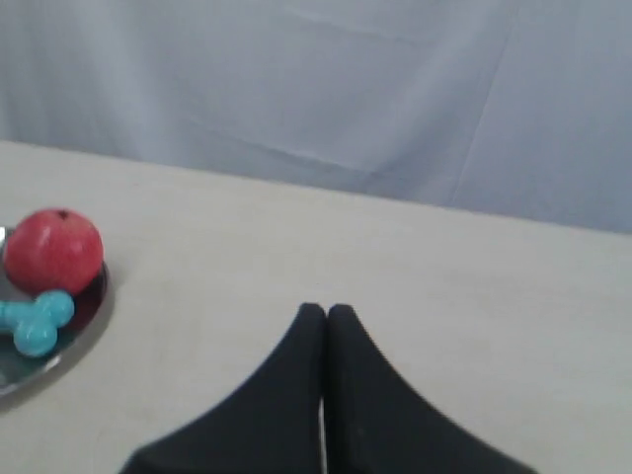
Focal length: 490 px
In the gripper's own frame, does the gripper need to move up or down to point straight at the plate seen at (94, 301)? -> Down
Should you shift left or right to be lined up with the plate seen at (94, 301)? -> Left
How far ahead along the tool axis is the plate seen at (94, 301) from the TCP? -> About 30.0 cm
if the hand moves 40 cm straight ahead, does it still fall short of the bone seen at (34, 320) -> No
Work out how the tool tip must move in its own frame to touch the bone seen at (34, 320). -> 22.5 cm to the left / 14.2 cm down / 24.4 cm forward
